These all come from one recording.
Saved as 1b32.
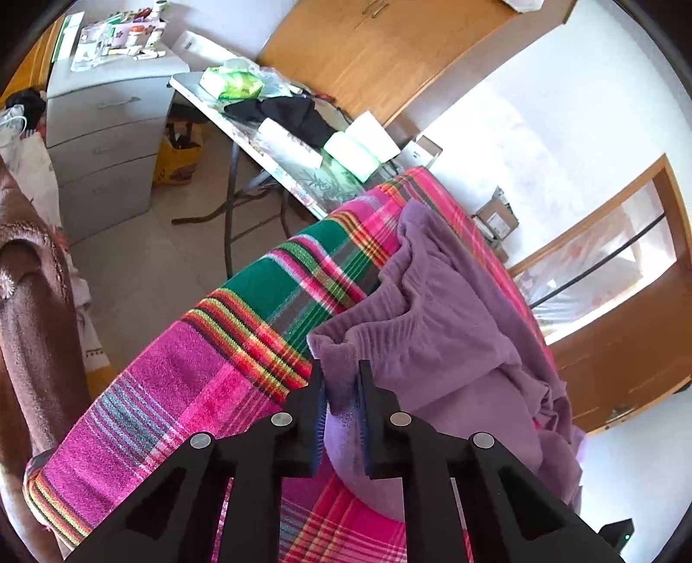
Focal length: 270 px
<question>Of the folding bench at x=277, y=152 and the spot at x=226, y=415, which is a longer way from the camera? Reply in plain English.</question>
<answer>The folding bench at x=277, y=152, I'd say.</answer>
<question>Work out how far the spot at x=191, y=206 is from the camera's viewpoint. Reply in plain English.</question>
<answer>Roughly 36 inches.</answer>
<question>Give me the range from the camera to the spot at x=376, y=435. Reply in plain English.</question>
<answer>Maybe 3 inches.</answer>
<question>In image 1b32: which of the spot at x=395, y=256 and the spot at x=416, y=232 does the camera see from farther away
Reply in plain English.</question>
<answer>That would be the spot at x=416, y=232.</answer>
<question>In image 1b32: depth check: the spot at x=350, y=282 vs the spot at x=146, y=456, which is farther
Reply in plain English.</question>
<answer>I think the spot at x=350, y=282.</answer>
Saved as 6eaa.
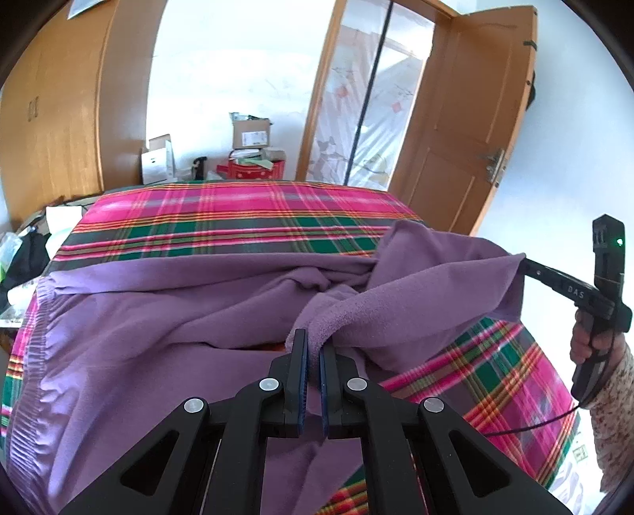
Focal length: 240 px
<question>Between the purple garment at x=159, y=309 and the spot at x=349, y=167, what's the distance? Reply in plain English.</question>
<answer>About 73 inches, straight-line.</answer>
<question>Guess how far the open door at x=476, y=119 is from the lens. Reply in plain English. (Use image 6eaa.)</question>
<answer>That's 35 inches.</answer>
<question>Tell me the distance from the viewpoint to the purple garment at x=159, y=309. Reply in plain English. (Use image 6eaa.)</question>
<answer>It's roughly 7 inches from the lens.</answer>
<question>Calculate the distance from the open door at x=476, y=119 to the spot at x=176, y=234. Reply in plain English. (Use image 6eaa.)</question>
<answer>Best guess: 56 inches.</answer>
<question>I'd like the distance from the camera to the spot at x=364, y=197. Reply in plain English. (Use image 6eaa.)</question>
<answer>23 inches.</answer>
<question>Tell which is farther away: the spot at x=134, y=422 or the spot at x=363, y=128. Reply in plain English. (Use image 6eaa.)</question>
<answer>Probably the spot at x=363, y=128.</answer>
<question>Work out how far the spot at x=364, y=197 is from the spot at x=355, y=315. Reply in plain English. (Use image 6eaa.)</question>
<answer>Around 21 inches.</answer>
